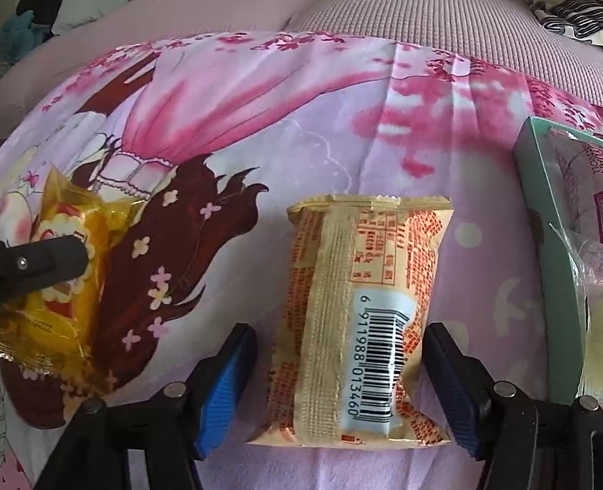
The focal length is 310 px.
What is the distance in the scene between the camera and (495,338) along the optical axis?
10.5 centimetres

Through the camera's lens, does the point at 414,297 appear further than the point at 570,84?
No

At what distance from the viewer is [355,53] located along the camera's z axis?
0.227 metres

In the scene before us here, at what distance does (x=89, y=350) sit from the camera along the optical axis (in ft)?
0.400

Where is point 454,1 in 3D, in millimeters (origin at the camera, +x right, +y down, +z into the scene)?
(202, -349, 296)

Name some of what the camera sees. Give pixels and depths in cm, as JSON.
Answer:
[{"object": "beige barcode packet", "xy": [354, 319], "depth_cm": 8.3}]

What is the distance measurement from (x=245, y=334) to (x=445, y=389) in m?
0.071

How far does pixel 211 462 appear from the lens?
0.096m

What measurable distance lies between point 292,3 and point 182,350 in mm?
531

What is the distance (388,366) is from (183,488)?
0.060 m

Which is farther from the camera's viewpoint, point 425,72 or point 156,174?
point 425,72

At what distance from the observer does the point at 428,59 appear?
0.731 feet

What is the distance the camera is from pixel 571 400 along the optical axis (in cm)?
6.9

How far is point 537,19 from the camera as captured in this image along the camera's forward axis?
0.860ft

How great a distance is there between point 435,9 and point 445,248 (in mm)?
351

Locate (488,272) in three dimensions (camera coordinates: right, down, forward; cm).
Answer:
(8.3, 1.3, 12.0)

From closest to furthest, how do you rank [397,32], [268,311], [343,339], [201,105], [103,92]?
[343,339], [268,311], [201,105], [103,92], [397,32]

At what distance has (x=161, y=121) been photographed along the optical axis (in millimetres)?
200
